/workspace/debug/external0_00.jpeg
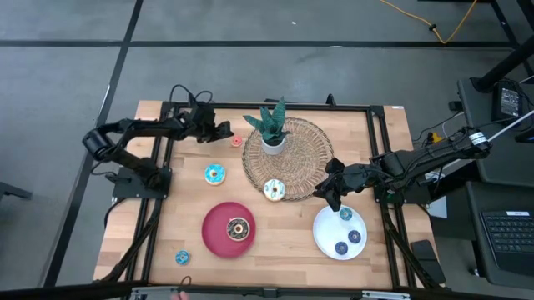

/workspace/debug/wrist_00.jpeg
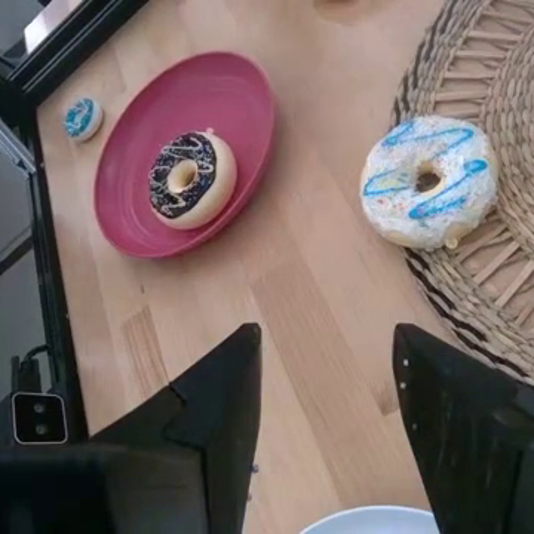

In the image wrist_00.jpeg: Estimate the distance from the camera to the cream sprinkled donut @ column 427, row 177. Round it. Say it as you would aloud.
thirty centimetres
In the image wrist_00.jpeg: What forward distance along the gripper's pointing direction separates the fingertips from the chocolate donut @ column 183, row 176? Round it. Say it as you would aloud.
thirty centimetres
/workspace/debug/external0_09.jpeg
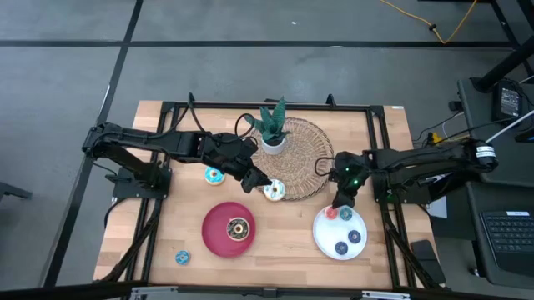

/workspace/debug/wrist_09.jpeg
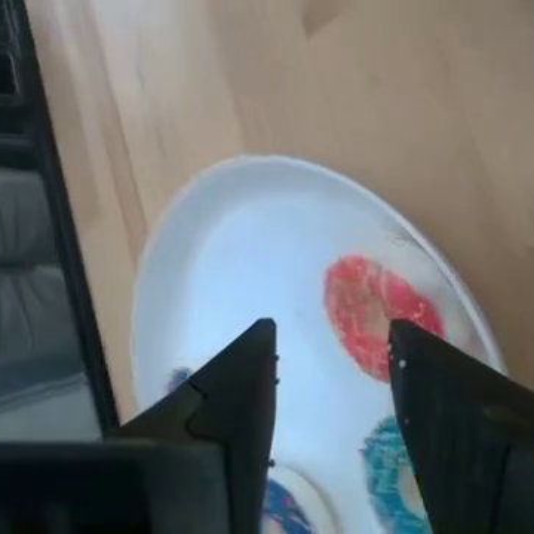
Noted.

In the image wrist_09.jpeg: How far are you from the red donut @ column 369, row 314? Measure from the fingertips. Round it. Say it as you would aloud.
five centimetres
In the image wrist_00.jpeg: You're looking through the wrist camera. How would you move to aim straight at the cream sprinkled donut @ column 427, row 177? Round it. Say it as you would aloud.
seven centimetres right; zero centimetres up
